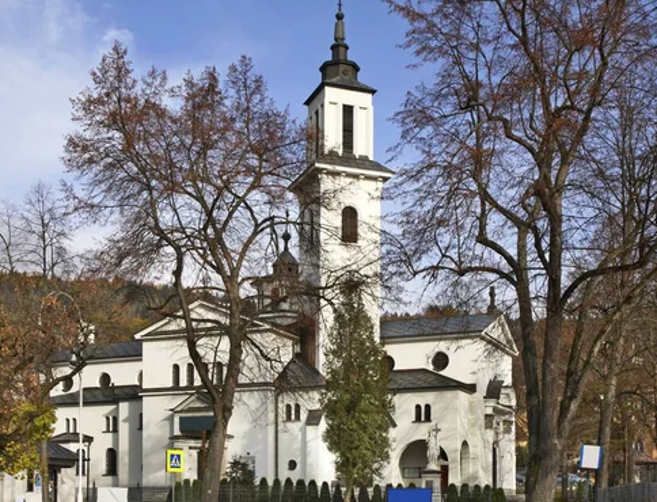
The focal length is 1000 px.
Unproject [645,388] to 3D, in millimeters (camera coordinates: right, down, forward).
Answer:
(15078, 6551, 47917)

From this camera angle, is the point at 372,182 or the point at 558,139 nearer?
the point at 558,139

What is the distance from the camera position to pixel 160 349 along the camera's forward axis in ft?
198

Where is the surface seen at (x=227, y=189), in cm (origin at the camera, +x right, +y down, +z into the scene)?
(-332, -203, 3266)

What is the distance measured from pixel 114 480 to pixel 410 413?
20.1 meters

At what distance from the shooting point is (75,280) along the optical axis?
1680 inches

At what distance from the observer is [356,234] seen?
5537 cm

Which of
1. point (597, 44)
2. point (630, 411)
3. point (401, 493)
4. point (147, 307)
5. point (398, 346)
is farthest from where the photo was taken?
point (398, 346)

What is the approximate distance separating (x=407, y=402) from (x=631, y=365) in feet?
55.6

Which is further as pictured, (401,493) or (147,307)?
(401,493)

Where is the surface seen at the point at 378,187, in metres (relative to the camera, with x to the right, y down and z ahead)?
(2.87, -3.66, 57.89)

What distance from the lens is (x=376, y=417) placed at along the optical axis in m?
49.5

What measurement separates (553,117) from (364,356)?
24345 mm

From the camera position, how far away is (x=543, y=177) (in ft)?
91.8

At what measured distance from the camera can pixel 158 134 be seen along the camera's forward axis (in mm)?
32242

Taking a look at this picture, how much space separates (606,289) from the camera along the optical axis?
33.8 meters

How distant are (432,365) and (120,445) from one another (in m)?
20.2

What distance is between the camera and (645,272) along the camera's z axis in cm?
2888

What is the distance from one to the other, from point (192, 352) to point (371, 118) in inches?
1109

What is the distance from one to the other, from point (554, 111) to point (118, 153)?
1393cm

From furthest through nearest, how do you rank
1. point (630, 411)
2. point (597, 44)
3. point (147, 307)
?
point (630, 411), point (147, 307), point (597, 44)

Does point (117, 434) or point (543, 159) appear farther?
point (117, 434)

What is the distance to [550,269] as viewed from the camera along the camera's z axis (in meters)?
28.5
